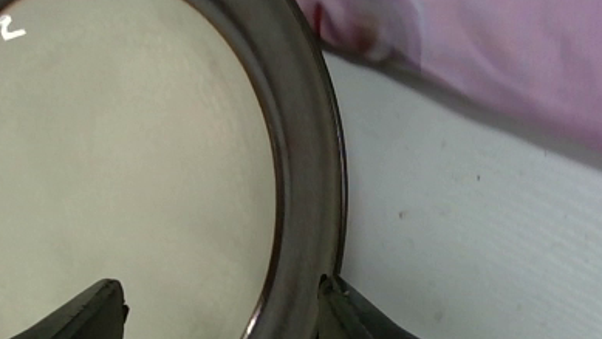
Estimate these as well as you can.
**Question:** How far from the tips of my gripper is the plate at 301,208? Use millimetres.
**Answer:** 47 millimetres

